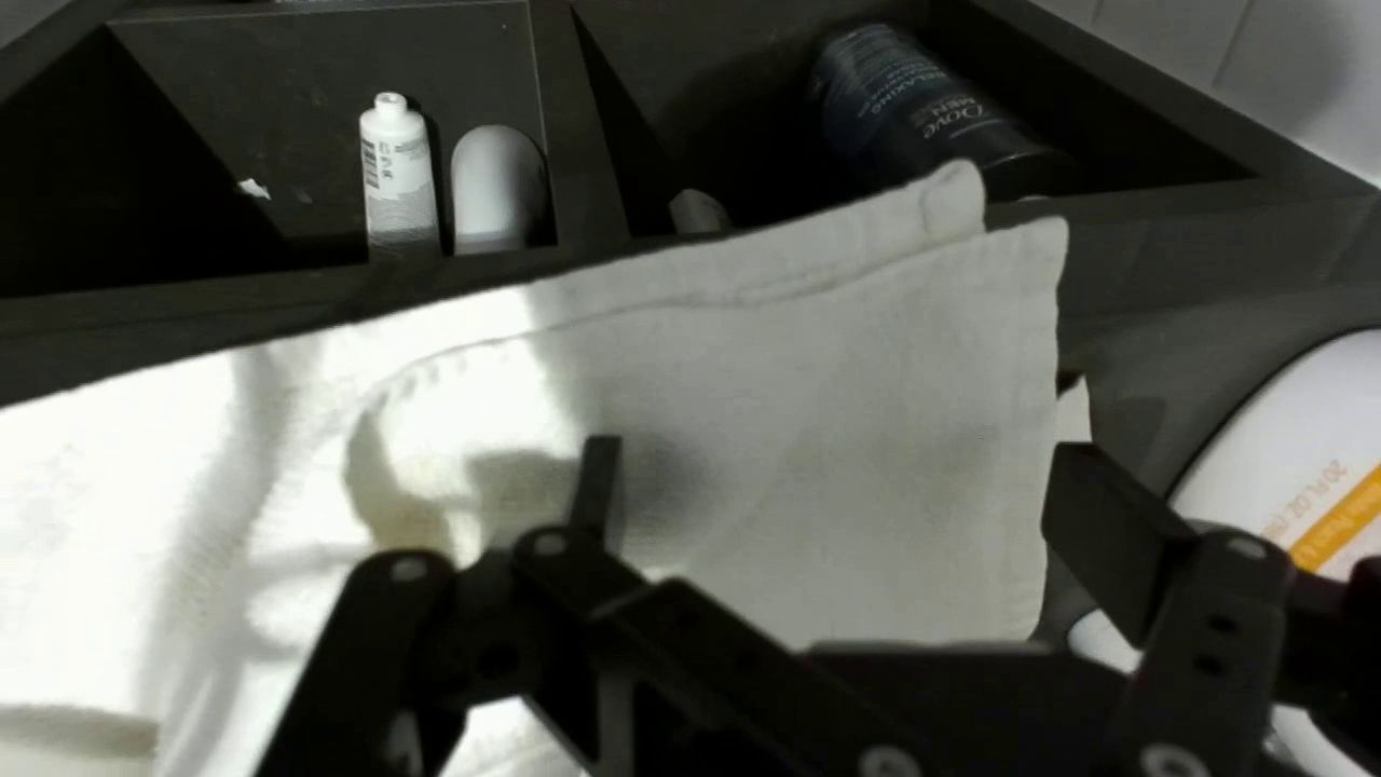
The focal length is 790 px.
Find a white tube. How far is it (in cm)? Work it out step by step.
Pixel: (395, 149)
Endpoints: (364, 179), (432, 173)
Apparent span = sqrt((432 - 364)**2 + (179 - 173)**2) = 68 px
Actual span ~ 3.3 cm
Depth = focal length * actual span / apparent span = 790 * 3.3 / 68 = 38.3 cm
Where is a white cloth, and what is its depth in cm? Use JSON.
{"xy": [807, 359], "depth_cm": 15.5}
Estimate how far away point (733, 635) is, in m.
0.089
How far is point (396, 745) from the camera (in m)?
0.079
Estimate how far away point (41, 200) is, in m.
0.286
